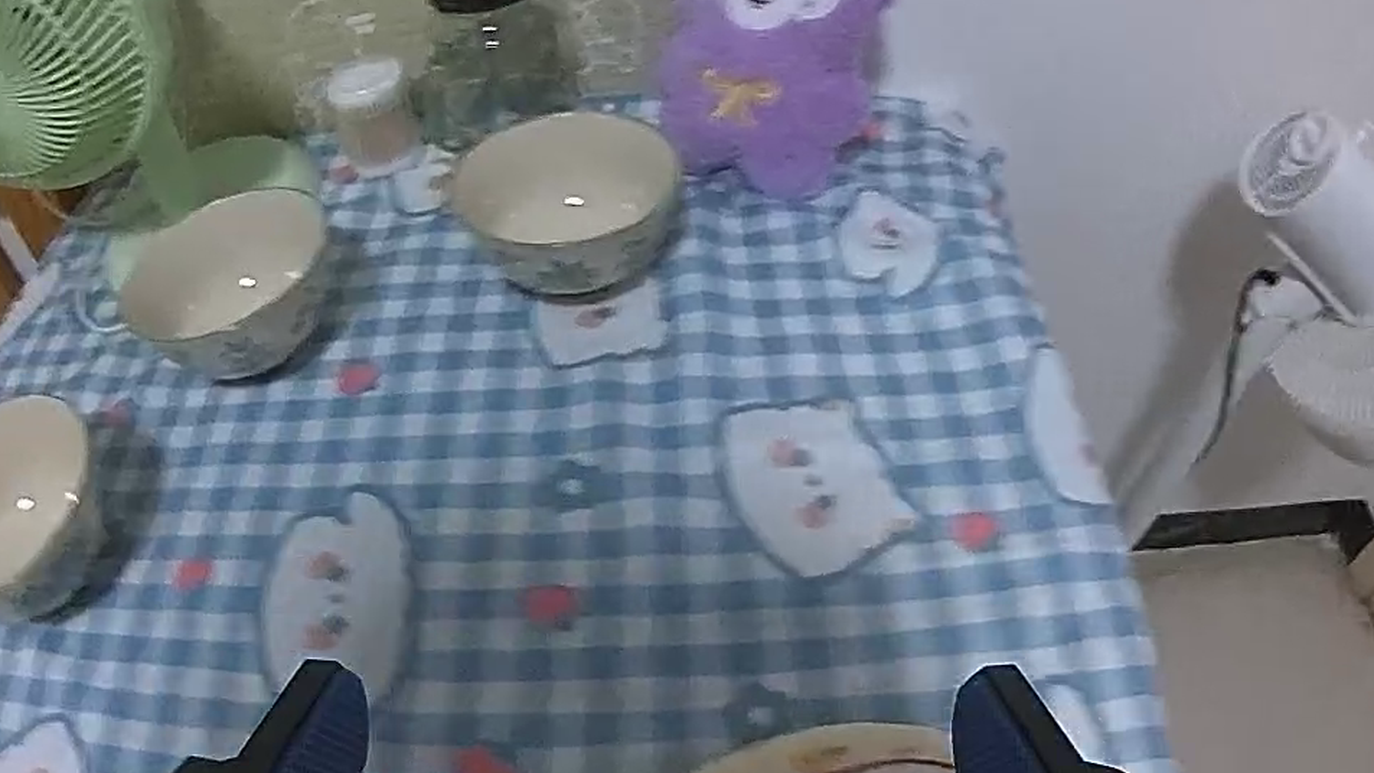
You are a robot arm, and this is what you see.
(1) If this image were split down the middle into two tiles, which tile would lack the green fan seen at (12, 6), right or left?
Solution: Right.
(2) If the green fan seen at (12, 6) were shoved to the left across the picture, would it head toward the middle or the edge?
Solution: The edge.
